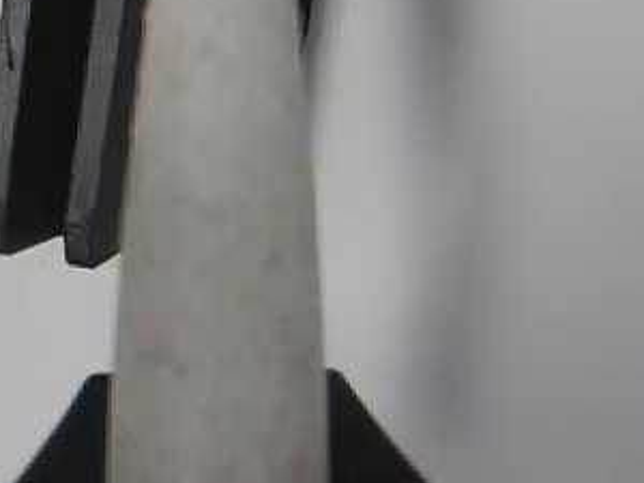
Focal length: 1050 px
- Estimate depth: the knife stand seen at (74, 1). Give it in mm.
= 178
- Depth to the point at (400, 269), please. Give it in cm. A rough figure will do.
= 29
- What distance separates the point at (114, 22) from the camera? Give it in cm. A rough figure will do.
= 17
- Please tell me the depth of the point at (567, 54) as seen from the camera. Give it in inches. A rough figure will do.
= 11
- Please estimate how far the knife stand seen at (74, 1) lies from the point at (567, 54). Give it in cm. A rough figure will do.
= 16
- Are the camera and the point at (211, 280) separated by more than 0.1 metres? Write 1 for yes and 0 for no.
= 0
